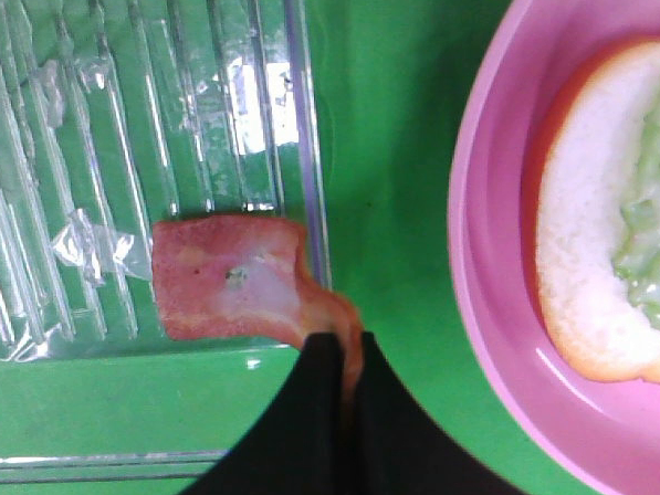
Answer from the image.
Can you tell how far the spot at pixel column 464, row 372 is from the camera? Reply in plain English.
Close to 7.5 in.
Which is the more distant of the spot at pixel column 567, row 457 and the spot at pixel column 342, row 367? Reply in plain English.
The spot at pixel column 567, row 457 is the farther one.
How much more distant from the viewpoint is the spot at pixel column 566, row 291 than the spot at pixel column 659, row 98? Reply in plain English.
Just about 0.8 in.
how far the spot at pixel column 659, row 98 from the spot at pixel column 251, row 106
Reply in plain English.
It's about 4.2 in.
